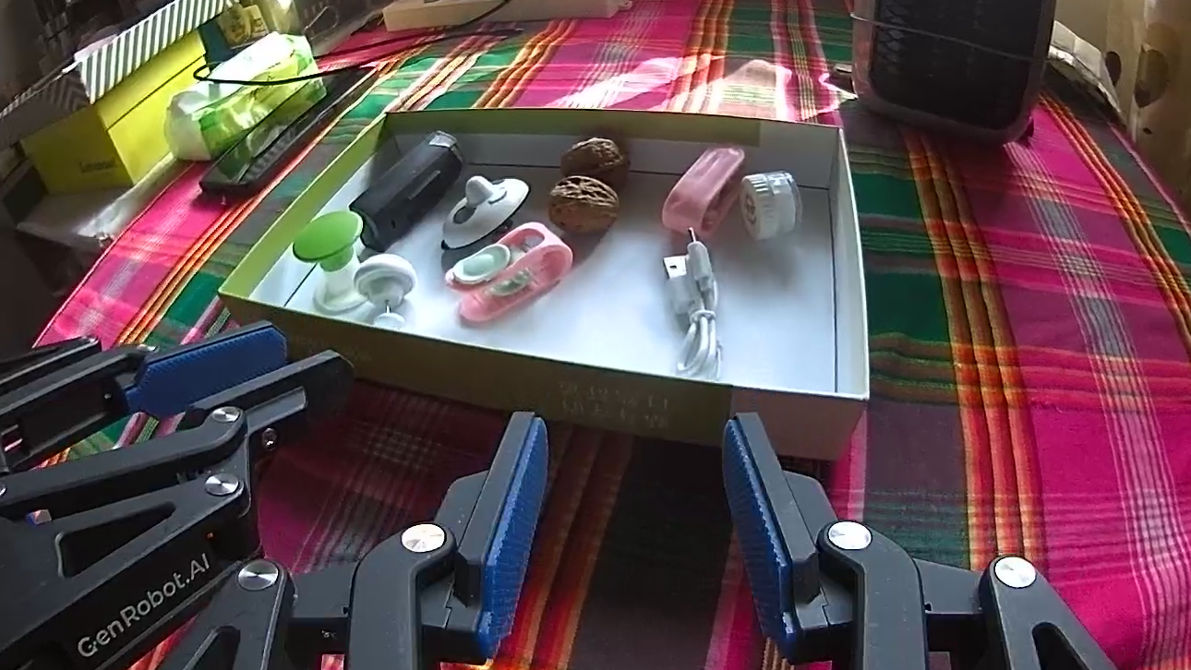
> Please estimate how far the shallow green-rimmed box near (810,423) lies from the walnut near (584,206). (Unit: millimetres) Digits only.
127
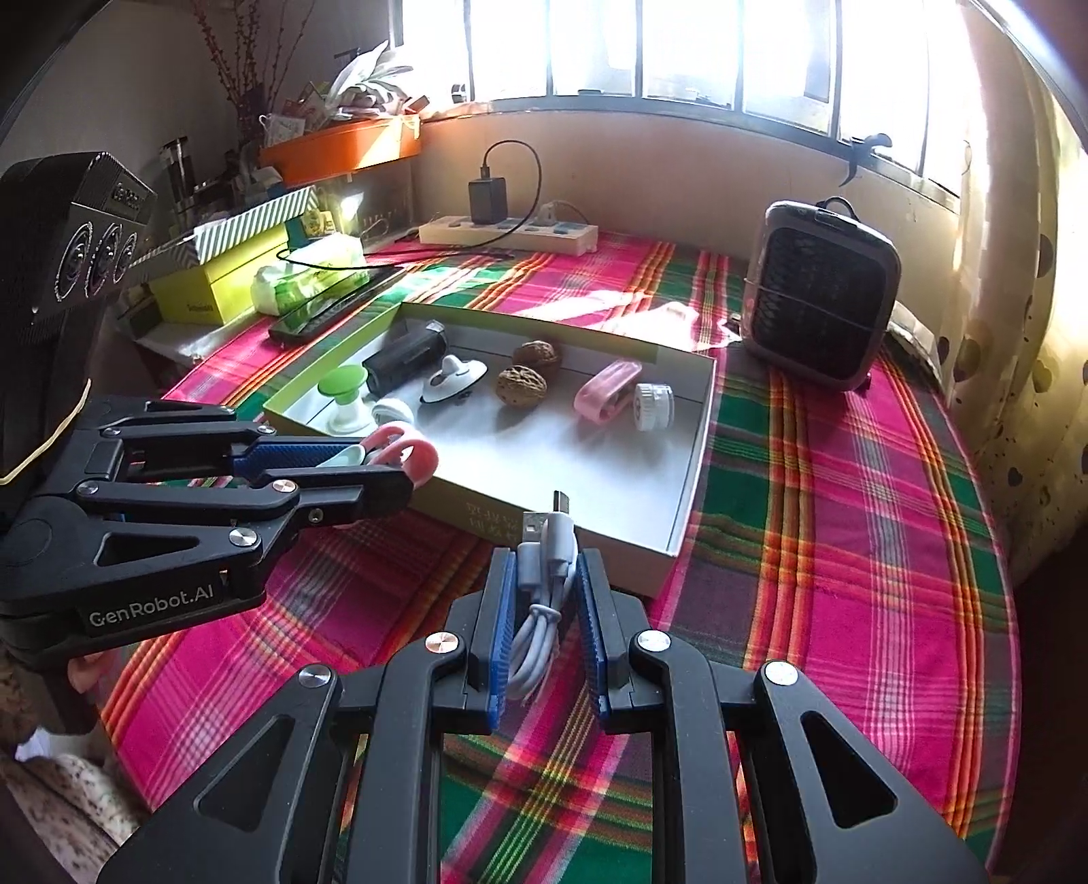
> Please estimate how far the walnut near (519,385) lies from the shallow green-rimmed box near (629,483). (Unit: millimetres) Digits only.
84
